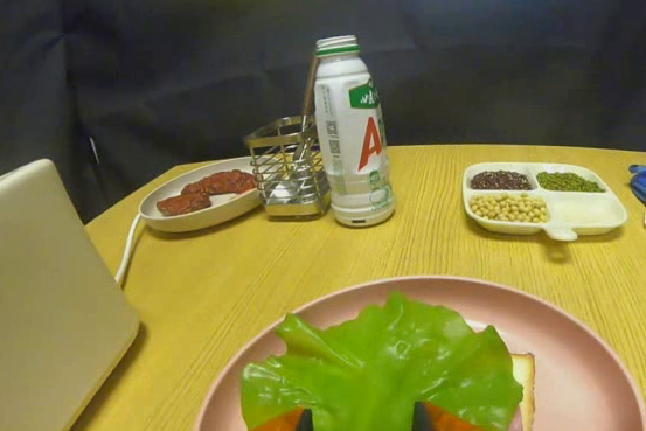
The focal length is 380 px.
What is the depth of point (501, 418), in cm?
13.9
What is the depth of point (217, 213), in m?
0.399
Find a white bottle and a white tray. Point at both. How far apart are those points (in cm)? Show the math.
White bottle: at (345, 97), depth ≈ 29.7 cm
White tray: at (584, 214), depth ≈ 31.9 cm
Gap across the image ≈ 24.9 cm
Depth gap = 31.9 - 29.7 = 2.2 cm
Total distance = sqrt(gap across the image^2 + depth gap^2) = sqrt(24.9^2 + 2.2^2) = 25.0 cm
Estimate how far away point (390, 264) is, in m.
0.318
